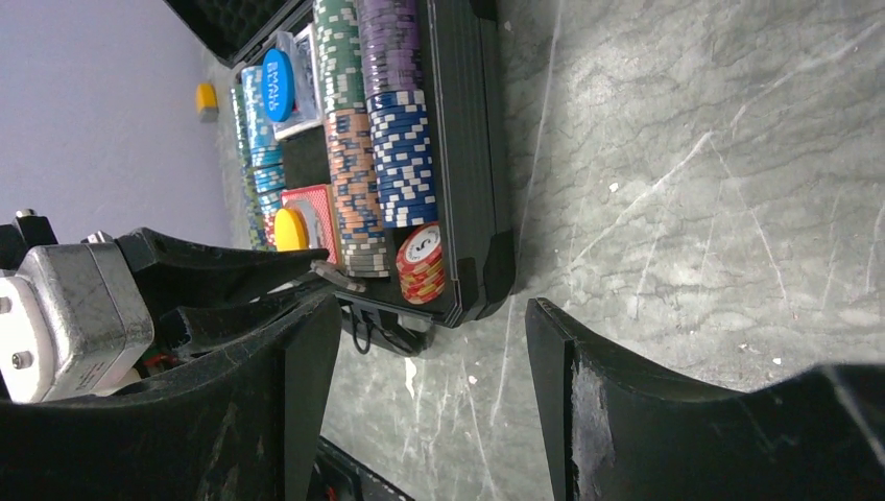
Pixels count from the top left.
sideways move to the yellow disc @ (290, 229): 113 millimeters to the left
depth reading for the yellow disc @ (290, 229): 332 millimeters
